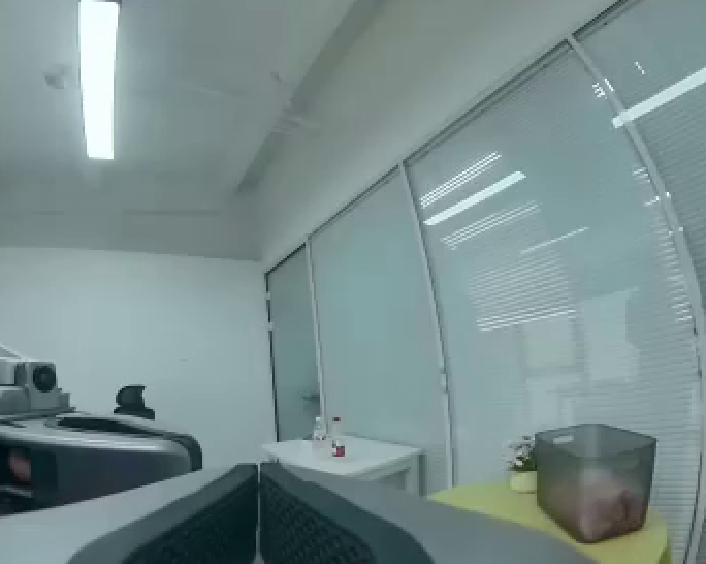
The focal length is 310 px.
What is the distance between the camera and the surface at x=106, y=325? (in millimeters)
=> 2232 millimeters
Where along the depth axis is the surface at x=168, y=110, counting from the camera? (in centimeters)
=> 221.5 centimeters
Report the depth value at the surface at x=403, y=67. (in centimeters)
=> 187.7 centimeters
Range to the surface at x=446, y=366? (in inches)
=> 62.7 inches
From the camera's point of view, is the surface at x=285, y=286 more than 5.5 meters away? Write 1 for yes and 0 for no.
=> 0
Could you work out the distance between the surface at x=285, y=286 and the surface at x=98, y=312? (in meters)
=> 1.844 meters
